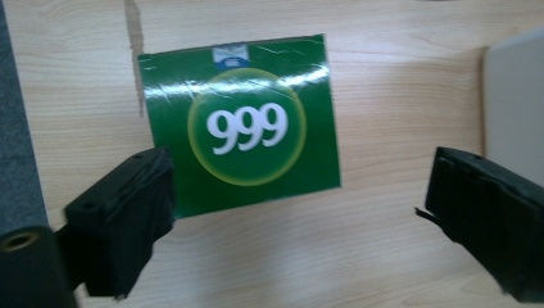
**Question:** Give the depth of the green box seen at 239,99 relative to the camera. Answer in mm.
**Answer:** About 128 millimetres.

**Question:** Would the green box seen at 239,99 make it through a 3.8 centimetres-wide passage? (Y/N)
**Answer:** N.

